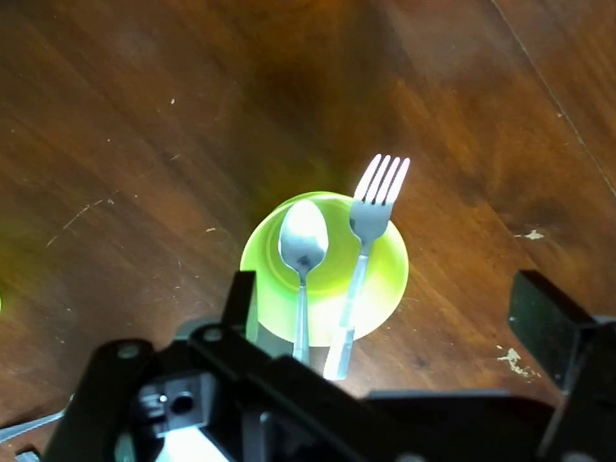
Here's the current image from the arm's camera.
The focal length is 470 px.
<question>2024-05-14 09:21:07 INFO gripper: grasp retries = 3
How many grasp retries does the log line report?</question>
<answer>The log line reports 3 grasp retries.</answer>
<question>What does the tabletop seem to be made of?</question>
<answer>The tabletop seems to be made of wood.</answer>
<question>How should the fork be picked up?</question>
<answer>Grip it by the handle and keep clear of the pointed tines.</answer>
<question>Compute the depth of the metal spoon at <303, 240> in camera coordinates. A rough figure will do. Reply in plain English.</question>
<answer>The camera sees the metal spoon at <303, 240> at a depth of 33 centimeters.</answer>
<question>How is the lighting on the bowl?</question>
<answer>The bowl is brightly lit, with some parts looking washed out.</answer>
